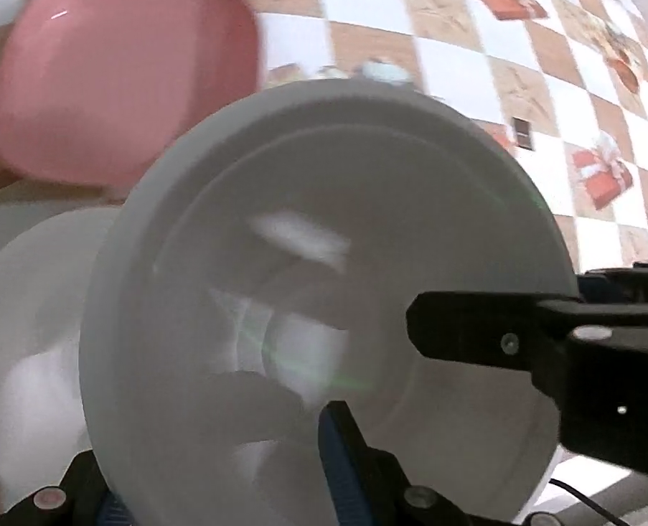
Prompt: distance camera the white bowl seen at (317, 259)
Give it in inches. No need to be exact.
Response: 5 in

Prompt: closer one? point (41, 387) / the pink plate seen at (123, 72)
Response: point (41, 387)

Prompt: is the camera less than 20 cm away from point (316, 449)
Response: yes

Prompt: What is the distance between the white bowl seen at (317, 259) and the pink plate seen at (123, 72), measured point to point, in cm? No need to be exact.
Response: 17 cm

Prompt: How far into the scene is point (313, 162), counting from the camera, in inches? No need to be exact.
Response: 4 in

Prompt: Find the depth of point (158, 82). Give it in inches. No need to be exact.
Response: 9 in

